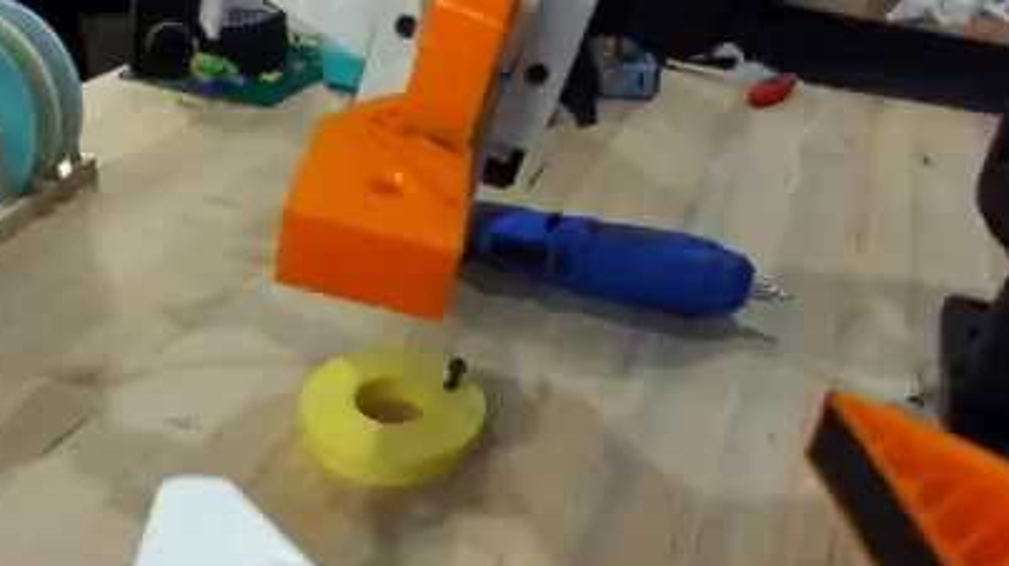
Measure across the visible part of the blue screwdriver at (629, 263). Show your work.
Physical size ≈ 4.3 cm
Edge pixels: (622, 301), (637, 227)
Size in pixels = √((637 - 622)² + (301 - 227)²) = 76 px
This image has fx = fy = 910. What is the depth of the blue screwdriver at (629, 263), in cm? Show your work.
Distance = focal length · physical size / size in pixels = 910 · 4.3 / 76 = 51.5 cm
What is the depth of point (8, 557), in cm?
37.0
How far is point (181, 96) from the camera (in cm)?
79.8
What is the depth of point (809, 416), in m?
0.460
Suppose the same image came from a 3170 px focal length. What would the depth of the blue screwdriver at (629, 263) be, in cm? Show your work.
Distance = focal length · physical size / size in pixels = 3170 · 4.3 / 76 = 179.4 cm
